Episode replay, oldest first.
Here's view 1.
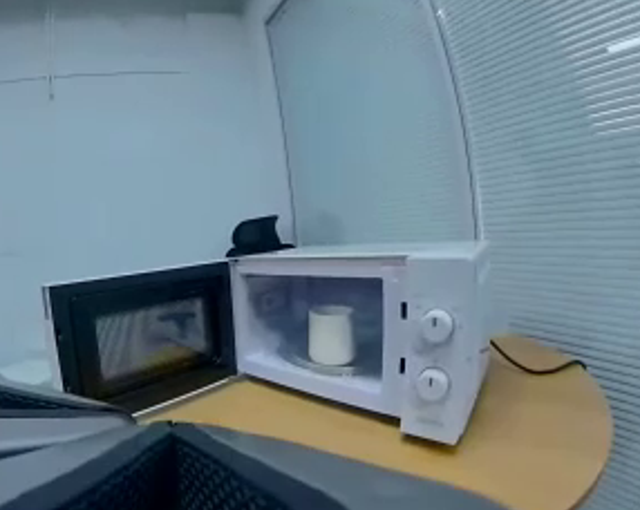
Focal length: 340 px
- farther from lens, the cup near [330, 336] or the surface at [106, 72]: The surface at [106, 72]
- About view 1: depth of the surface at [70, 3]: 5.1 ft
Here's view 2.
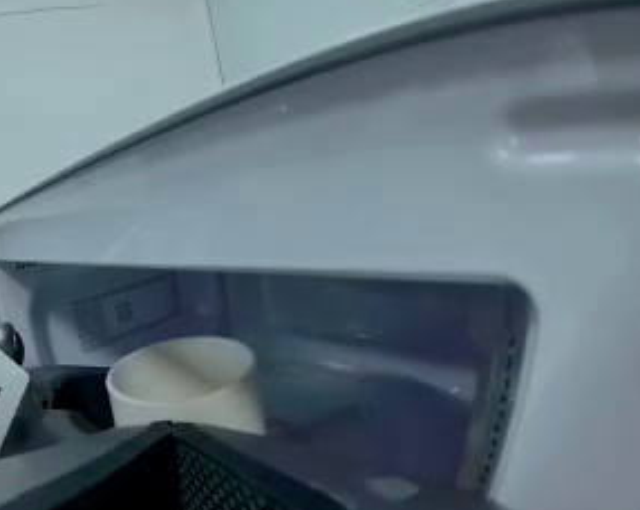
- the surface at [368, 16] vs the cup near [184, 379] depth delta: 2.3 ft
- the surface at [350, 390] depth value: 1.1 ft
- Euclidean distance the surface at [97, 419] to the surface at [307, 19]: 4.1 ft
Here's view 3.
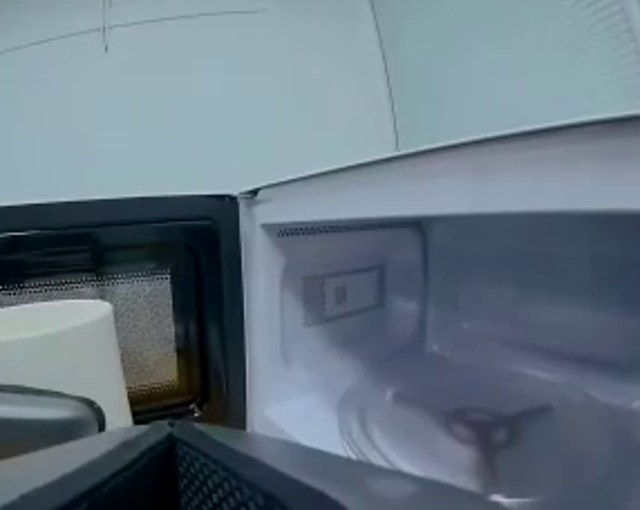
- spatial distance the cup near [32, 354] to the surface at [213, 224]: 0.7 ft
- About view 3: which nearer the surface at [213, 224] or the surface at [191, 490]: The surface at [191, 490]
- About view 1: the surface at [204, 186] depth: 6.8 ft
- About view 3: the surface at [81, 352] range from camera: 0.3 ft
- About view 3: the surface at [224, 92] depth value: 5.5 ft
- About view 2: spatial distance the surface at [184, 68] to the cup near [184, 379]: 6.3 ft
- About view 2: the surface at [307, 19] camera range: 3.4 ft
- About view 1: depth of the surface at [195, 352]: 2.0 ft
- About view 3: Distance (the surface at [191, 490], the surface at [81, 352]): 0.2 ft
